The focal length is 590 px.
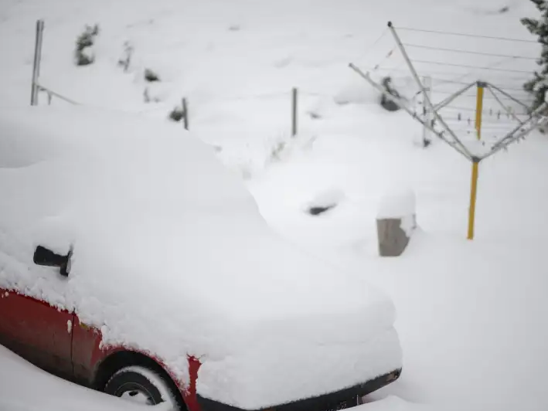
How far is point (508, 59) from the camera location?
13.8 meters

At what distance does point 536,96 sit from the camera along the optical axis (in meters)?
10.8

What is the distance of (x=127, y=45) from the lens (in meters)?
17.3

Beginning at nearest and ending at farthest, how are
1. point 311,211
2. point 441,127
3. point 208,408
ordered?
point 208,408 → point 311,211 → point 441,127

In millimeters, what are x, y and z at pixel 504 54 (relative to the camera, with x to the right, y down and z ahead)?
(5548, -3640, 14018)

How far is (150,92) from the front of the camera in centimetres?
1515

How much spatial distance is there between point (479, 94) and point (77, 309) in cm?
692

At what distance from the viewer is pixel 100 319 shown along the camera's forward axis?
315cm

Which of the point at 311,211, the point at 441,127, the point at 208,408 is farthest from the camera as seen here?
the point at 441,127

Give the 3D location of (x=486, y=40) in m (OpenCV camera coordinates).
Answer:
(5.41, -4.20, 14.83)

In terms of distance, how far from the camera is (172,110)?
46.0 ft

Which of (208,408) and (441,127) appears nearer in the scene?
(208,408)

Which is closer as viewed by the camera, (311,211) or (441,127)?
(311,211)

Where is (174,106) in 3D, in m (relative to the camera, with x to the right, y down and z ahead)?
(-2.37, -2.35, 14.24)

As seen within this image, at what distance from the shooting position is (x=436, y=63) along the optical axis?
14340mm

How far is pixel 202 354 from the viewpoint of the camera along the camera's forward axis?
112 inches

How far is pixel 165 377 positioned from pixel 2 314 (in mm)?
1154

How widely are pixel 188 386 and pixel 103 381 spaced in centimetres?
60

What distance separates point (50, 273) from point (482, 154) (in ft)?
18.9

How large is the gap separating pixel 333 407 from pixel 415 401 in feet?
2.72

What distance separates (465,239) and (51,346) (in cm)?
486

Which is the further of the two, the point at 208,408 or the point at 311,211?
the point at 311,211

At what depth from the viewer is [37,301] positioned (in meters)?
3.37
